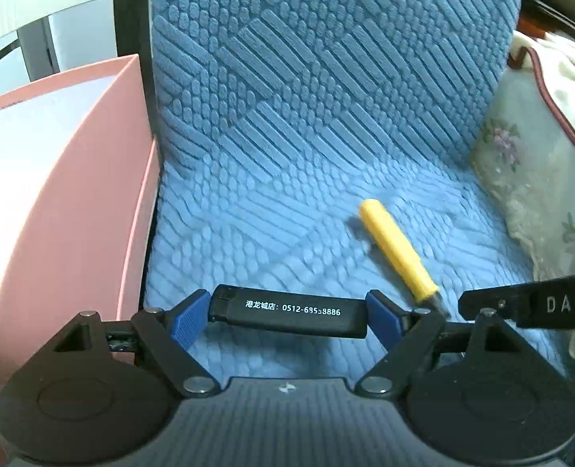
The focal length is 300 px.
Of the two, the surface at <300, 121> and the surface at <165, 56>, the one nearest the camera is the surface at <165, 56>.
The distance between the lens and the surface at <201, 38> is 21 cm.
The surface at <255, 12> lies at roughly 21 cm from the camera.
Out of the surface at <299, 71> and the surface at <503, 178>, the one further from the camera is the surface at <503, 178>.
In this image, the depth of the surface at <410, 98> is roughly 28 cm.
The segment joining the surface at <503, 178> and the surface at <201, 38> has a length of 36 cm.
